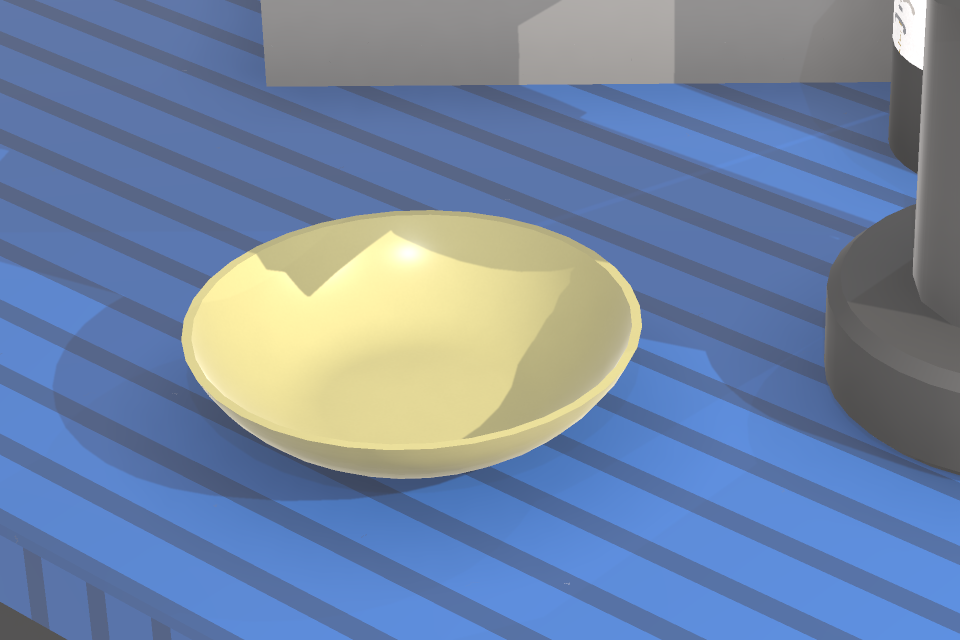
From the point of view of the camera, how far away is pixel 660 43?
1139mm

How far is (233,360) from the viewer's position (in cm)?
95.9

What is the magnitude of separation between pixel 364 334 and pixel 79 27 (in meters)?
0.266

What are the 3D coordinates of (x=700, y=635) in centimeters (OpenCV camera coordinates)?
(6.1, 8.7, 86.2)

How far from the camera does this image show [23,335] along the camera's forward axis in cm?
100.8

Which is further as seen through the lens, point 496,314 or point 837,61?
point 837,61

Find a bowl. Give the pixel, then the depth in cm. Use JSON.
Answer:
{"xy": [412, 340], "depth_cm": 99.1}

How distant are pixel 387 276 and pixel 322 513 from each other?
0.110 metres

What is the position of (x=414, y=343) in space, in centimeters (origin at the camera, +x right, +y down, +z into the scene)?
(-2.1, 0.7, 98.9)

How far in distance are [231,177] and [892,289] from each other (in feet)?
0.851

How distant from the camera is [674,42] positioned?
1.138 m

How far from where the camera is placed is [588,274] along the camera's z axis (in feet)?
3.202

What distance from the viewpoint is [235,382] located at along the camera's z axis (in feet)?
3.120

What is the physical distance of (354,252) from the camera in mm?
1000

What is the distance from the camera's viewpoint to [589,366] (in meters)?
0.955

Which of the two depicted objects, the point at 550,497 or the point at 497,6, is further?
the point at 497,6

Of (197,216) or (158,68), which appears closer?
(197,216)

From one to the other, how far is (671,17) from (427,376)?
22.2 cm
